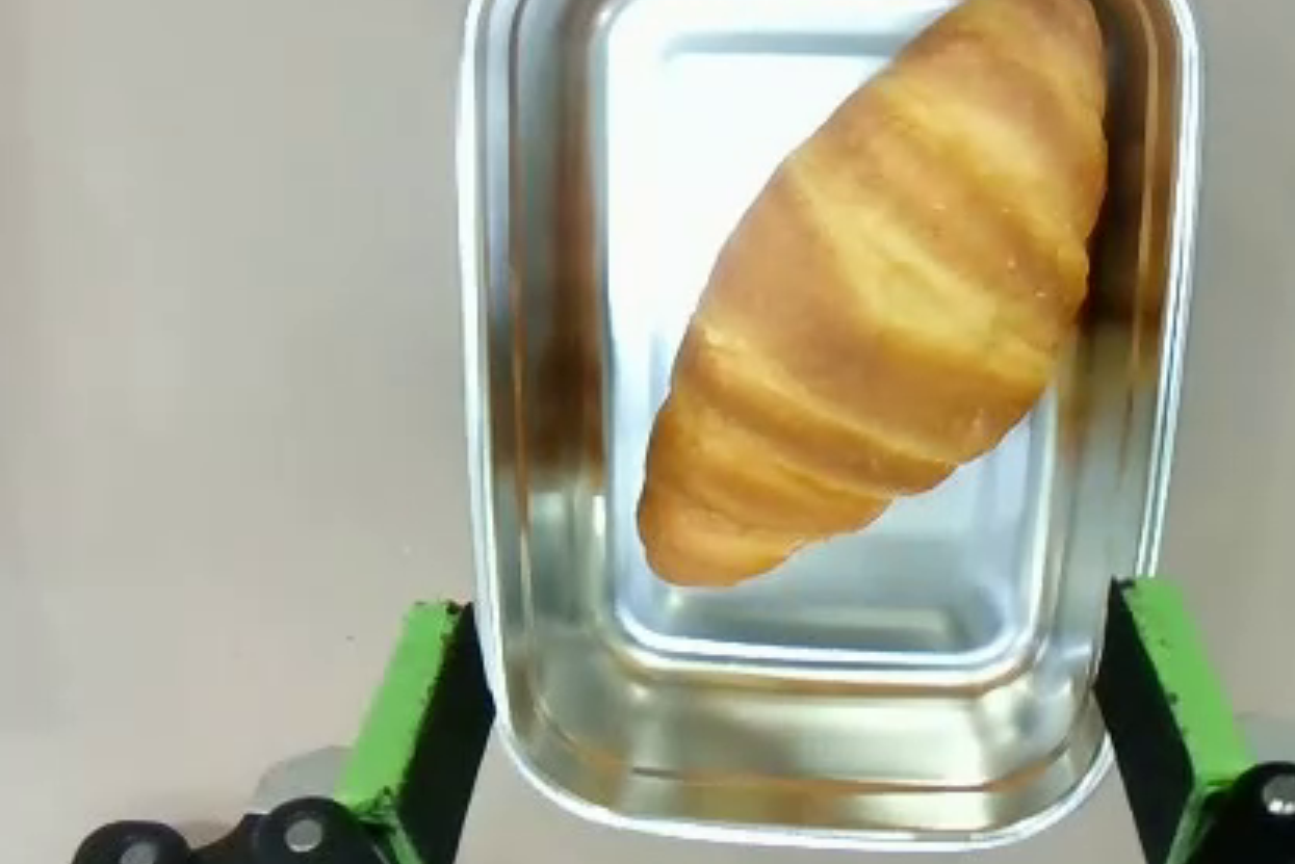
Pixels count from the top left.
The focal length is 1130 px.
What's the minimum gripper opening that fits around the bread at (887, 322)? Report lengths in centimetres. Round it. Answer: 7cm
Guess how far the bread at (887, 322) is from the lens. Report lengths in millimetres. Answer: 199mm
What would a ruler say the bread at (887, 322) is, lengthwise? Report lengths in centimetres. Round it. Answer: 13cm
